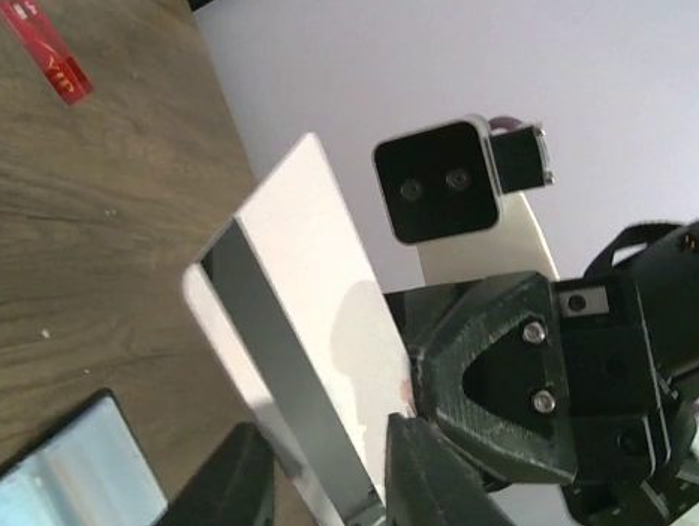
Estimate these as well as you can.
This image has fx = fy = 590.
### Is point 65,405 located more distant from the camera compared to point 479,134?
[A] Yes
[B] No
[A]

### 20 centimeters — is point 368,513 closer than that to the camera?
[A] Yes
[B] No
[A]

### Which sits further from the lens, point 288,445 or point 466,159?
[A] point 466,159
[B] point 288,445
[A]

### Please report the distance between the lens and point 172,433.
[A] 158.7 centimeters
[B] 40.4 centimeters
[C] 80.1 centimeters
[B]

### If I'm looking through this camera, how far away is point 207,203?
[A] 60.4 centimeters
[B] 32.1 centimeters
[A]

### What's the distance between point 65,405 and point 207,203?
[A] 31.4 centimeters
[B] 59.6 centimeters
[A]

